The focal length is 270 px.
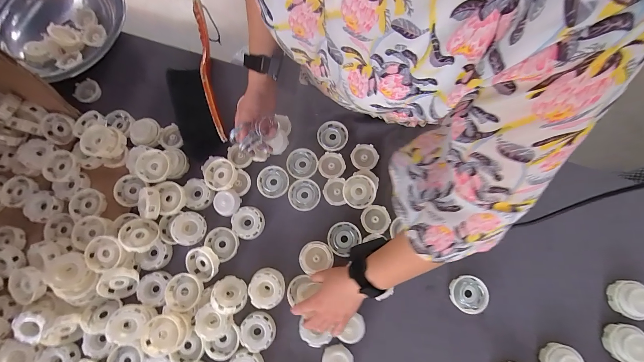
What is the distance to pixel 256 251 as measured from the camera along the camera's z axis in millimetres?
537

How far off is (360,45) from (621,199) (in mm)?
1354

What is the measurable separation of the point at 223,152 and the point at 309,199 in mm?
208

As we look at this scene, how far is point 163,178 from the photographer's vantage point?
0.53 m

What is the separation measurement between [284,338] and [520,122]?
1.688ft

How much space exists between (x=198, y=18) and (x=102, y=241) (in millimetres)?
520

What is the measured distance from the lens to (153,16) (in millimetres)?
1450

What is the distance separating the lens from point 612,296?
0.54 metres

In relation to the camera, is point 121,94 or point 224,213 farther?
point 121,94

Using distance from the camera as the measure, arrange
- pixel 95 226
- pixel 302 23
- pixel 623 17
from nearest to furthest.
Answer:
pixel 623 17
pixel 302 23
pixel 95 226

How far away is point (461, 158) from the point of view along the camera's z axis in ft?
0.92

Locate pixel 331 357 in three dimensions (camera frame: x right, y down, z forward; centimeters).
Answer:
(1.6, 31.9, 48.9)

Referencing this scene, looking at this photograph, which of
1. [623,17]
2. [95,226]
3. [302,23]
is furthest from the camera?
[95,226]

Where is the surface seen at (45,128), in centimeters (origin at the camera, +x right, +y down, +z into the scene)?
(-58.1, -11.0, 56.8)

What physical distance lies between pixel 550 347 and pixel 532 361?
0.154 ft

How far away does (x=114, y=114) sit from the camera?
596 mm

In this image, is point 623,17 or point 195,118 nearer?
point 623,17

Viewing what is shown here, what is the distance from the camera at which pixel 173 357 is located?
0.49 m

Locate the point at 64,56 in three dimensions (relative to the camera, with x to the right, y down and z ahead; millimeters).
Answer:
(-593, -286, 622)

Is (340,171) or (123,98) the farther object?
(123,98)

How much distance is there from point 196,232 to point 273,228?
15.0cm

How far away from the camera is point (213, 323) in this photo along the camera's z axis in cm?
49.5

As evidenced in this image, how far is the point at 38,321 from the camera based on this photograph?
1.574 ft
